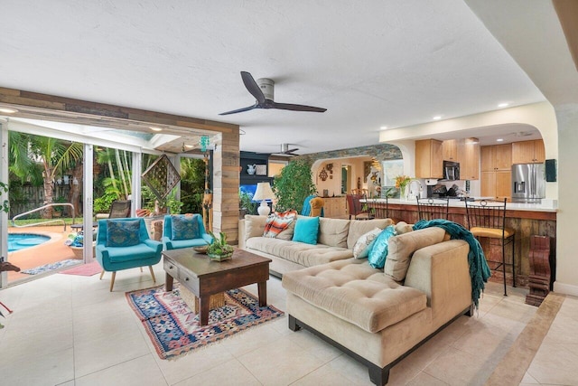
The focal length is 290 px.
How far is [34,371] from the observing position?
2.02m

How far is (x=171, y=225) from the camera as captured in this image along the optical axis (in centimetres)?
437

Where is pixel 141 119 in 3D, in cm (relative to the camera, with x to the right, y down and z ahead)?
(-214, -106, 416)

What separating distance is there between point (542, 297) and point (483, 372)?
1816mm

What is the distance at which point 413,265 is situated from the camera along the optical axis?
91.9 inches

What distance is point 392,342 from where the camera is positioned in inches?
74.7

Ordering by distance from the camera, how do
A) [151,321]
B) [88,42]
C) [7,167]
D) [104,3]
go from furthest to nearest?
[7,167] > [151,321] > [88,42] > [104,3]

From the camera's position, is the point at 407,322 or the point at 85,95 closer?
the point at 407,322

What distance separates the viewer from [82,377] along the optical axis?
6.40 ft

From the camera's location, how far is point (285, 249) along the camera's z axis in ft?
12.3

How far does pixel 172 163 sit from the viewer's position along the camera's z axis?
294 inches

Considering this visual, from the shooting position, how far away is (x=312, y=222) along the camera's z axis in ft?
13.4

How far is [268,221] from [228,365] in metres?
2.67

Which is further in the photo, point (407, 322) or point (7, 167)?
point (7, 167)

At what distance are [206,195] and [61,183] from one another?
7.72ft

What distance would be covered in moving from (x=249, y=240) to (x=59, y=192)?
3239 millimetres

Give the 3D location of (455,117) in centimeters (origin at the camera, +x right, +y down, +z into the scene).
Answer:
(269, -122, 462)

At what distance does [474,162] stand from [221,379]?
295 inches

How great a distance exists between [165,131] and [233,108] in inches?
57.1

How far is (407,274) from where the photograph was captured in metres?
2.38

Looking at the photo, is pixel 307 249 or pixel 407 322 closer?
pixel 407 322

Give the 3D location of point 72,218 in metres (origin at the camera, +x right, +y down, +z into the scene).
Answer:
(-3.68, 0.43, 4.88)

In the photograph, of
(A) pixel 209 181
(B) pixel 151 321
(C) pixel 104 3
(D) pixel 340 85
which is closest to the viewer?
(C) pixel 104 3
